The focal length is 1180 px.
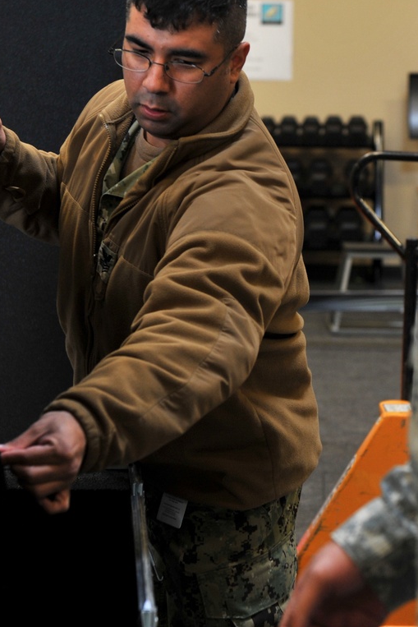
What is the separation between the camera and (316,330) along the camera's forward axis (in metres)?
7.70

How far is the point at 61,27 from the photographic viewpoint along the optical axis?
9.22ft

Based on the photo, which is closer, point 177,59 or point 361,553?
point 361,553

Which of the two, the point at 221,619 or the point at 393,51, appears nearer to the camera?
the point at 221,619

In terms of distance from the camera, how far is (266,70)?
9.28 m

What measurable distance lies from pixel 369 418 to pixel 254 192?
3.74 m

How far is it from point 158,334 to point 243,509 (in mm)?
500

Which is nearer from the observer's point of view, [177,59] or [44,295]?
[177,59]

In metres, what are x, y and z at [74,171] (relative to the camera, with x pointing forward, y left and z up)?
(2.07, 0.23, 0.25)

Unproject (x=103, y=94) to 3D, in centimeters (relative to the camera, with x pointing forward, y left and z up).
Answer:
(221, 20, 41)

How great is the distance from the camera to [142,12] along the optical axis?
5.80 ft

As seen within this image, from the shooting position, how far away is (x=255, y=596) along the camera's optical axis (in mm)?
1865

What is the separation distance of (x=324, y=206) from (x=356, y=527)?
26.7ft

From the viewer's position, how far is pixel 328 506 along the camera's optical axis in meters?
3.00

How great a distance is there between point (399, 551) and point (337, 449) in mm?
3880

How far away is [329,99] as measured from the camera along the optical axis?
936cm

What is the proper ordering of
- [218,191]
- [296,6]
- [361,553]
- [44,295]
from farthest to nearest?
[296,6] > [44,295] > [218,191] > [361,553]

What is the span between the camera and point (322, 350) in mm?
6914

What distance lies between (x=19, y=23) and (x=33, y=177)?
0.82 m

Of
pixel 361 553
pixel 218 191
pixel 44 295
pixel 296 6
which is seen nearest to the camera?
pixel 361 553

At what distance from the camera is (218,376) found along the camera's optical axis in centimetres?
142

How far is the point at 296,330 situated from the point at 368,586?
907 millimetres

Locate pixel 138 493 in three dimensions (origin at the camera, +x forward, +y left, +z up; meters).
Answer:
(1.51, 0.09, -0.23)
